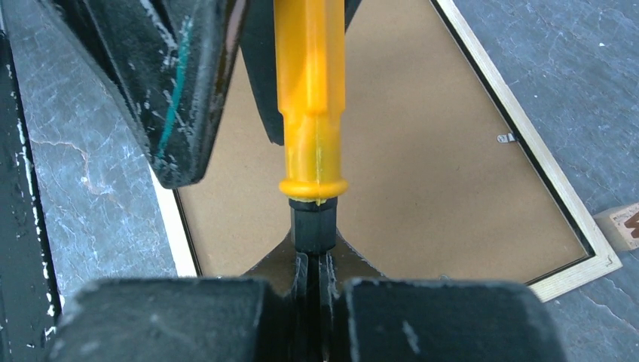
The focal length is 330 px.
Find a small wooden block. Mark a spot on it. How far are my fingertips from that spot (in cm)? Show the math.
Where the fingertips would meet: at (314, 219), depth ≈ 15.0 cm
Small wooden block: at (618, 220), depth ≈ 26.1 cm
Ahead = object depth − fingertip depth = 26.1 − 15.0 = 11.1 cm
Right of the fingertips ≈ 24.4 cm
Down from the fingertips ≈ 1.4 cm
Straight-line distance = √(ahead² + right² + down²) = √(11.1² + 24.4² + 1.4²) = 26.8 cm
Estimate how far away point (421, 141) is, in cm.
30.1
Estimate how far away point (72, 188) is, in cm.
30.9
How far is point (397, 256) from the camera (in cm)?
27.3
